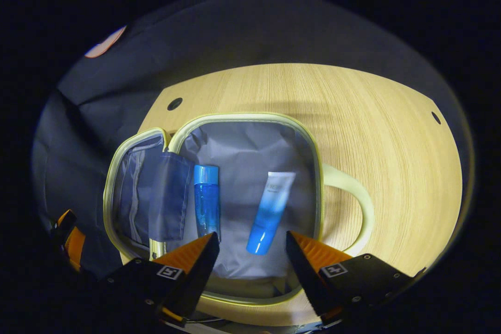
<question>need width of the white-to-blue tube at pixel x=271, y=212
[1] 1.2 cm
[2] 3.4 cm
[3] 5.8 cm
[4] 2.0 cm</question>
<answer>[2] 3.4 cm</answer>
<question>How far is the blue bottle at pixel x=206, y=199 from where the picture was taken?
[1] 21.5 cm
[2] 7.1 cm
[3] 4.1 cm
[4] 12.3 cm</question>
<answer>[1] 21.5 cm</answer>
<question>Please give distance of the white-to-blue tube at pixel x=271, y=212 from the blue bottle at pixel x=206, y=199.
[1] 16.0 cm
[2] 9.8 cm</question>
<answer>[2] 9.8 cm</answer>
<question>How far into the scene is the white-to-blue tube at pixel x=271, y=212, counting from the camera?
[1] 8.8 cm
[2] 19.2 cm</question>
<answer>[2] 19.2 cm</answer>
